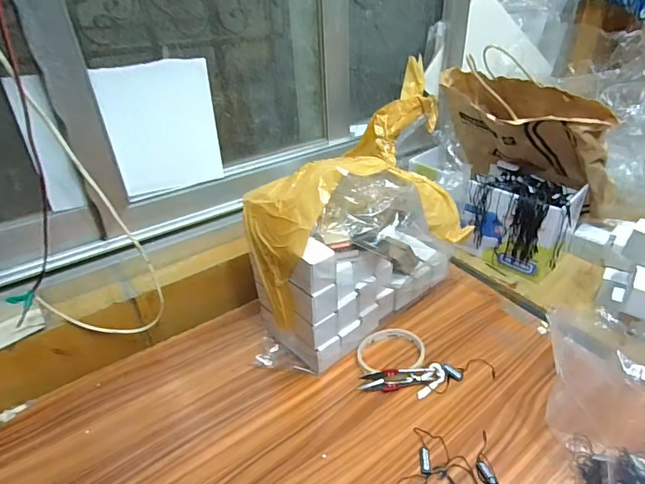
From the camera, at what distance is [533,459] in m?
0.441

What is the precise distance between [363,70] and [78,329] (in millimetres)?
621

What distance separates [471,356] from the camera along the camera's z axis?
565 mm

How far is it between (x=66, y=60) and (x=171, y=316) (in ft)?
1.116

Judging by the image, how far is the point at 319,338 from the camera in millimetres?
530

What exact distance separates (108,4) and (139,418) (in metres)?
0.562

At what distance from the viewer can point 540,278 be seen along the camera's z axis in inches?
26.26

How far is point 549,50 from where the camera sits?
0.983 metres

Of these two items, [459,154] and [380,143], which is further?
[459,154]

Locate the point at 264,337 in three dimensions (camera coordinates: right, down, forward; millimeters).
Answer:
(-78, 134, 625)

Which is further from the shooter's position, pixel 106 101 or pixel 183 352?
pixel 183 352

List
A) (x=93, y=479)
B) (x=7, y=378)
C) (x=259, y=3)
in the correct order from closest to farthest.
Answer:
(x=93, y=479)
(x=7, y=378)
(x=259, y=3)

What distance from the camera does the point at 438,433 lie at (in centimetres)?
47.8

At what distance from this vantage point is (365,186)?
472mm

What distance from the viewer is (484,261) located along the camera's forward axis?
712mm

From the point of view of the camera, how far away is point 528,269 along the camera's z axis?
66.2 cm

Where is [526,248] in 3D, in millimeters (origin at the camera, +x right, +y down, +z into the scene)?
(322, 11, 649)

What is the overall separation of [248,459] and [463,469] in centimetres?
22.9

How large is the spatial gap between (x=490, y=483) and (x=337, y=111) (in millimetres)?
602

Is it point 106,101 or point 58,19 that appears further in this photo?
point 106,101

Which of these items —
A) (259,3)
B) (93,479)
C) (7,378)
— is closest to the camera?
(93,479)

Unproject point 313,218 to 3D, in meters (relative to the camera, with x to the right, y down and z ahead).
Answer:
(-0.007, -0.025, 0.465)

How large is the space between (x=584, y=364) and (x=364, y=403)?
0.276m
